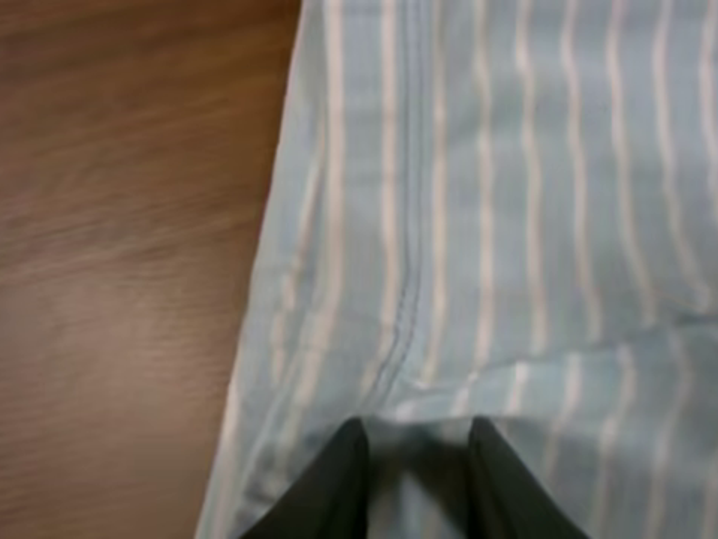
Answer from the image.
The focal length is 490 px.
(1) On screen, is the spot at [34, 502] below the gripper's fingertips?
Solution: Yes.
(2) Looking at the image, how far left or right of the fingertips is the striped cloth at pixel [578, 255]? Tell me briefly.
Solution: 3.4 cm right or so.
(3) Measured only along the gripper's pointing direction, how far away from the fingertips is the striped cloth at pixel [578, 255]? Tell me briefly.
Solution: 2.4 cm from the fingertips.
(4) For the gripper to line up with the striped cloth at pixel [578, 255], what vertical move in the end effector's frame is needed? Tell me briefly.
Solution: 3.0 cm up in the wrist view.
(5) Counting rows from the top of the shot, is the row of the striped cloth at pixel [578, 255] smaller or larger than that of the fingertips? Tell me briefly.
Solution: The row number is smaller for the striped cloth at pixel [578, 255].
